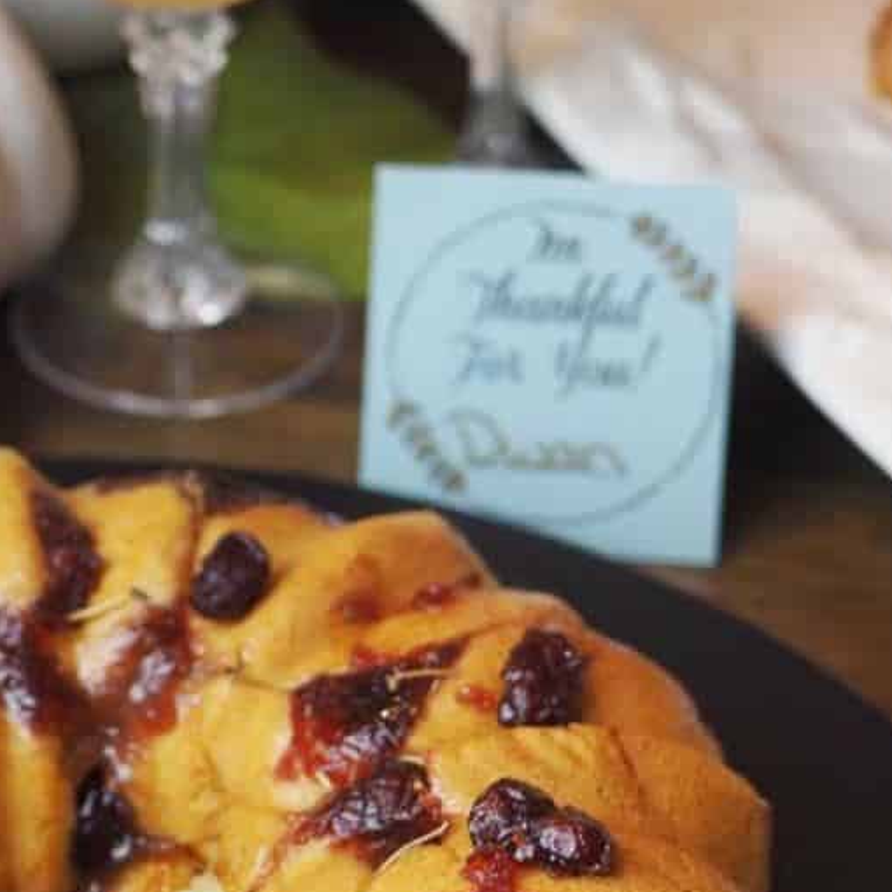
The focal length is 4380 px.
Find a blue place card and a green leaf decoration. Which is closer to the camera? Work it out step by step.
Blue place card: at (556, 354), depth ≈ 90.2 cm
Green leaf decoration: at (267, 148), depth ≈ 104.7 cm
Compare the depths: 90.2 < 104.7
Closer to the camera: blue place card
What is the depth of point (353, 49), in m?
1.086
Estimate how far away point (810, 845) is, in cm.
80.1
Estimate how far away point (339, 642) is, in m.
0.778
